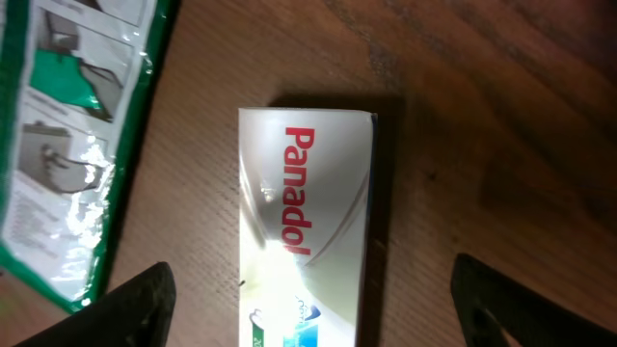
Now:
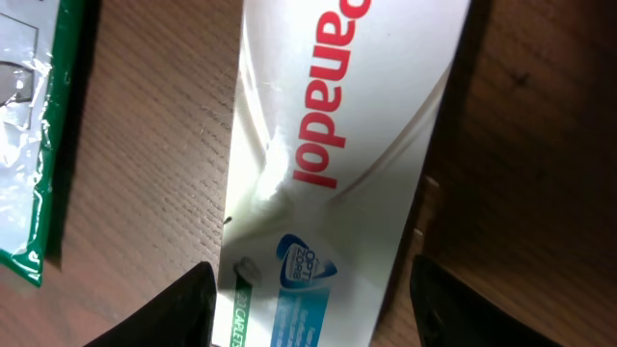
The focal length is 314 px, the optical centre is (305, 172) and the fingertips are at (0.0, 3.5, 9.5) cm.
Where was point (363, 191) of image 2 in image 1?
[328, 256]
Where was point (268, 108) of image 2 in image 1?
[260, 206]
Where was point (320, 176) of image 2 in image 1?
[299, 248]
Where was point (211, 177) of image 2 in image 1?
[224, 241]
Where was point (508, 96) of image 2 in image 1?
[424, 186]
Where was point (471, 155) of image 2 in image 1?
[404, 227]
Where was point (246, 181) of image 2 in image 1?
[252, 255]
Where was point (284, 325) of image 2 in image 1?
out of view
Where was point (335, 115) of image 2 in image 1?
[303, 207]
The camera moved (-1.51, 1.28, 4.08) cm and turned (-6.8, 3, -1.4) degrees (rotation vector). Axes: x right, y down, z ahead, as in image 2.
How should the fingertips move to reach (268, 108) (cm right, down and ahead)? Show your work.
In image 1: (260, 206)
Lens distortion: small
Without the rotation = (260, 206) rotated by (6.8, -3, 1.4) degrees = (243, 167)
Disparity in y = 167 - 108 = 59 px
Pixels from centre = 167 - 172 = -5 px
Depth = (focal length * move down - pixels from centre * move ahead) / disparity = (314 * 1.28 - (-5) * 4.08) / 59 = (401.92 - (-20.4)) / 59 = 422.32 / 59 = 7.2 cm
Right of the camera = (x - centre x) * depth / focal length = (268 - 305) * 7.2 / 314 = -0.8 cm
Down from the camera = (y - centre y) * depth / focal length = (108 - 172) * 7.2 / 314 = -1.5 cm
From the fingertips = (right, down, depth) - fingertips = (-0.8, -1.5, 7.2) - (0.0, 3.5, 9.5) = (-0.8, -5.0, -2.3) cm
Between the fingers? no
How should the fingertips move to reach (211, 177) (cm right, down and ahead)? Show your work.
In image 1: (224, 241)
Lens distortion: small
Without the rotation = (224, 241) rotated by (6.8, -3, 1.4) degrees = (207, 201)
Disparity in y = 201 - 177 = 24 px
Pixels from centre = 201 - 172 = 29 px
Depth = (focal length * move down - pixels from centre * move ahead) / disparity = (314 * 1.28 - 29 * 4.08) / 24 = (401.92 - 118.32) / 24 = 283.6 / 24 = 11.8 cm
Right of the camera = (x - centre x) * depth / focal length = (211 - 305) * 11.8 / 314 = -3.5 cm
Down from the camera = (y - centre y) * depth / focal length = (177 - 172) * 11.8 / 314 = 0.2 cm
From the fingertips = (right, down, depth) - fingertips = (-3.5, 0.2, 11.8) - (0.0, 3.5, 9.5) = (-3.5, -3.3, 2.3) cm
Between the fingers? no
